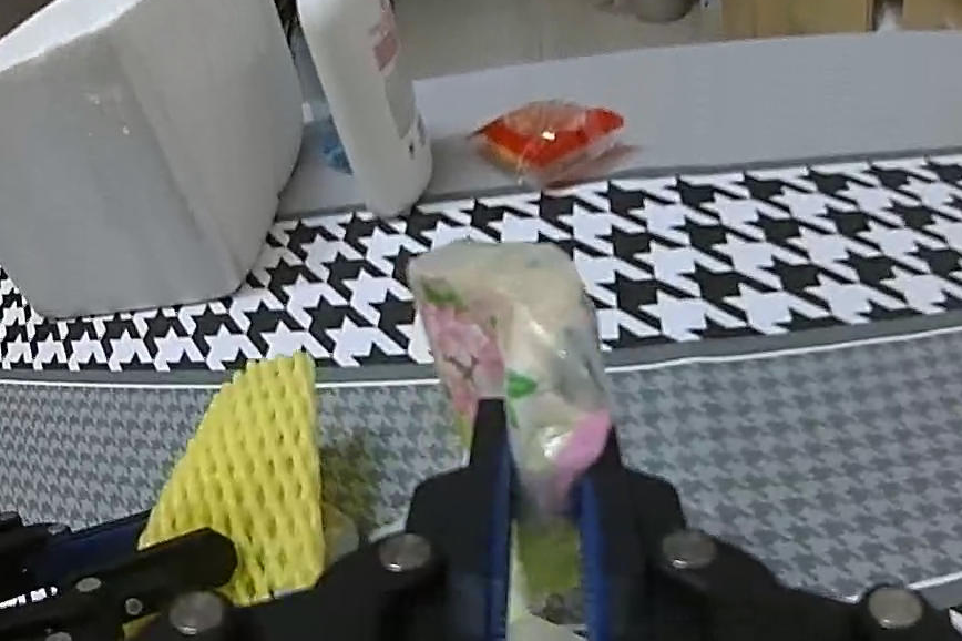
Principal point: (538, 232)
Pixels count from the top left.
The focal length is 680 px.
Using a camera-centered coordinate system with x right, y down, z forward, where is the red snack packet, in cm? -> (0.1, -5.3, 35.4)
